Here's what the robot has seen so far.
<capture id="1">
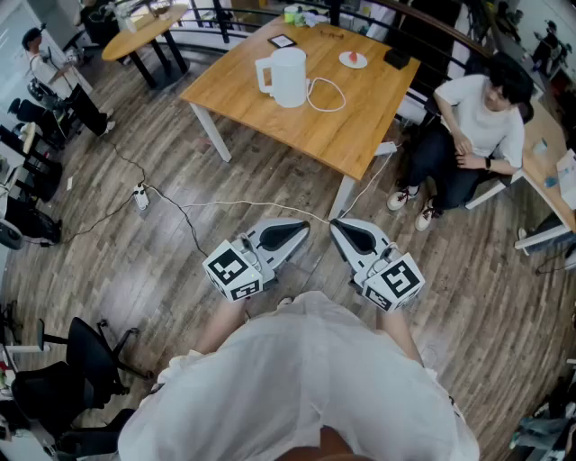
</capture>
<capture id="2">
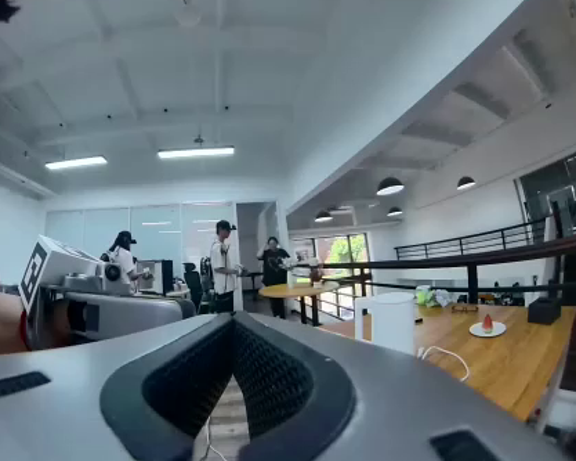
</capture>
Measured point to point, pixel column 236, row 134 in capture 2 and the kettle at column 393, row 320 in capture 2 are 4.02 m apart.
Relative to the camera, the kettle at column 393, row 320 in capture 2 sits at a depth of 0.64 m.
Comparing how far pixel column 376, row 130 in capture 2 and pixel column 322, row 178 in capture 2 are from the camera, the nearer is pixel column 376, row 130 in capture 2.
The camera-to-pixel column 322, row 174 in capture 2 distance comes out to 3.07 m.
